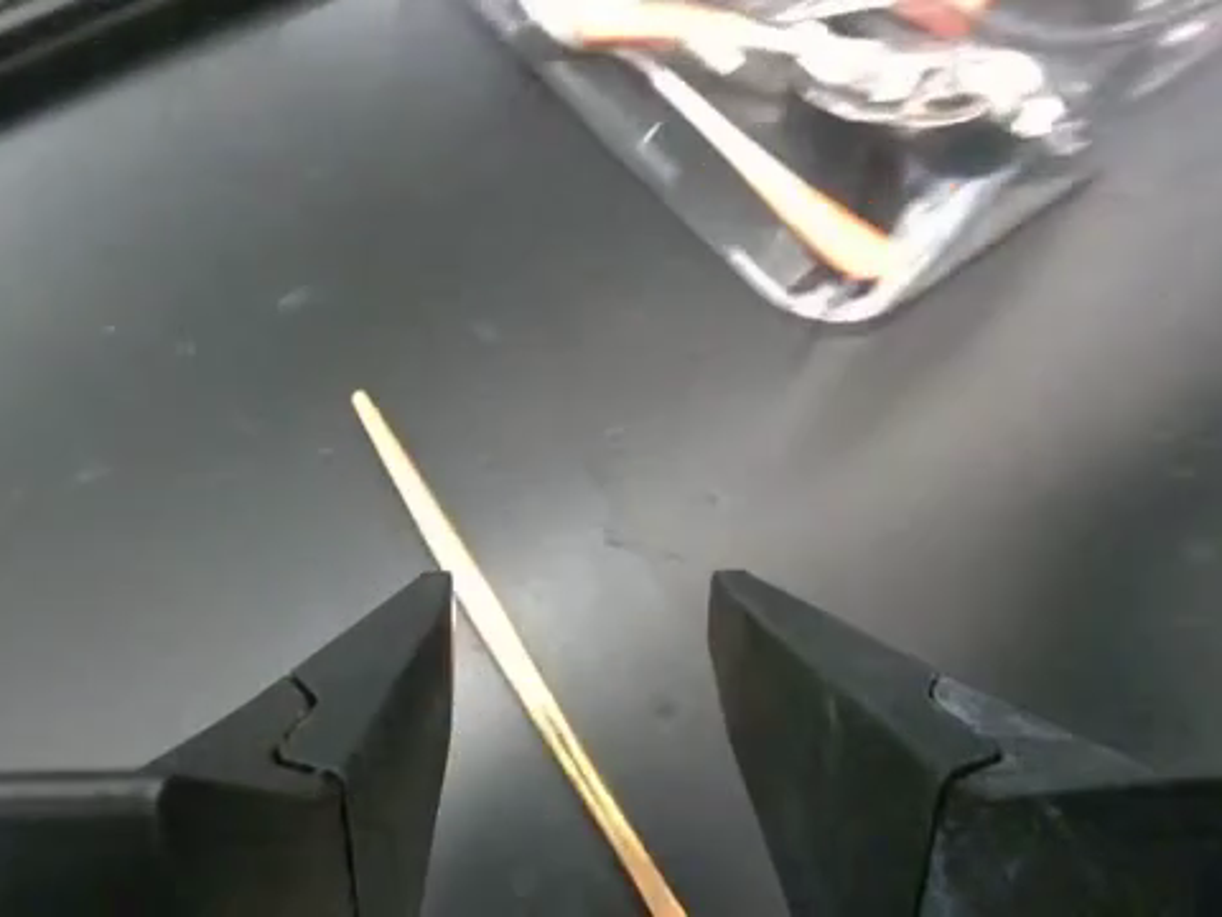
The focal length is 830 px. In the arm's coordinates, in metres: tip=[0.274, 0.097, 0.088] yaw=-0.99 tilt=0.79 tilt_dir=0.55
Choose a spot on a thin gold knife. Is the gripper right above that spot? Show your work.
Thin gold knife: at (477, 612)
Spot straight below the gripper: (543, 714)
Offset right in the picture ~ -0.017 m
Offset up in the picture ~ 0.024 m
Picture right, in the arm's axes = (cos(yaw), sin(yaw)) = (cos(-0.99), sin(-0.99)) = (0.549, -0.836)
Picture up, in the arm's axes = (-sin(yaw), cos(yaw)) = (0.836, 0.549)
Move = offset right * picture right + offset up * picture up = -0.017 * (0.549, -0.836) + 0.024 * (0.836, 0.549) = (0.011, 0.027) m
New position = tip + move = (0.274, 0.097) + (0.011, 0.027) = (0.285, 0.124) m
Distance to move = sqrt(0.011**2 + 0.027**2) = 0.029 m
Lined up (within 0.02 m)? 0.029 >= 0.02, so no
